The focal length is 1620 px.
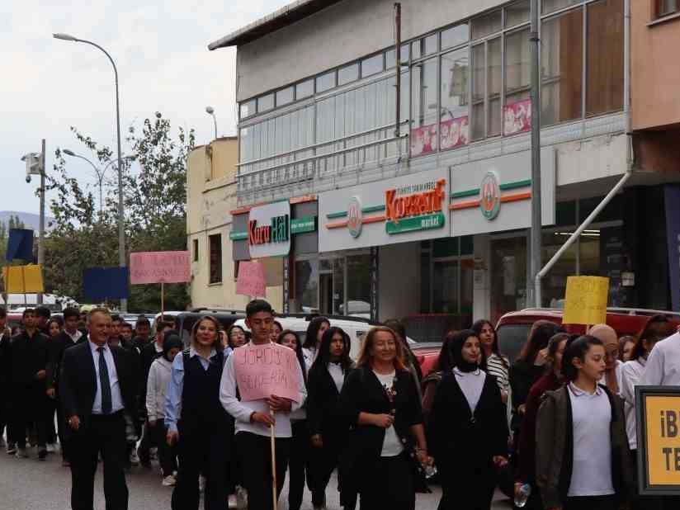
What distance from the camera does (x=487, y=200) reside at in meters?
31.4

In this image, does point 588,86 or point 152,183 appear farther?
point 152,183

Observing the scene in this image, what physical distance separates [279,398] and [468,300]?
24996 mm

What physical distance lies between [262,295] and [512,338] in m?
21.6

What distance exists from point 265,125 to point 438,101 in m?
11.7

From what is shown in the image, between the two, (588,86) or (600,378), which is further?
(588,86)

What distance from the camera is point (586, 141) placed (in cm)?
2837

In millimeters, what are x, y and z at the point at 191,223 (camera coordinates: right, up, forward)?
(-5242, 1114, 57371)

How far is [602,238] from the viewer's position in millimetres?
30530

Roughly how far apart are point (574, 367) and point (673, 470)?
84cm

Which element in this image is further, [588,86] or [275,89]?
[275,89]

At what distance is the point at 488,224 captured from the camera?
3146 centimetres

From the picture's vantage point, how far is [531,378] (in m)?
13.3

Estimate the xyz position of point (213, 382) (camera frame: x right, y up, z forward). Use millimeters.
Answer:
(-1016, -1023, 13016)

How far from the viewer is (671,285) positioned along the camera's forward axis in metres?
27.5

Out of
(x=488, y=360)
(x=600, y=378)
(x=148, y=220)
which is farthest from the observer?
(x=148, y=220)

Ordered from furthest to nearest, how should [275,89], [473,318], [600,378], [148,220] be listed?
[148,220], [275,89], [473,318], [600,378]

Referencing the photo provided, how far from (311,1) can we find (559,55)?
38.7 feet

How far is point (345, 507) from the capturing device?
43.9ft

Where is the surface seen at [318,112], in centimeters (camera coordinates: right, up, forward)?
(-56, 366, 4184)

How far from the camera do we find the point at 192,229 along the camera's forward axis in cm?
5708

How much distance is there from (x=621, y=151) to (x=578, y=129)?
1952 millimetres

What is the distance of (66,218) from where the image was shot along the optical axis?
64611mm
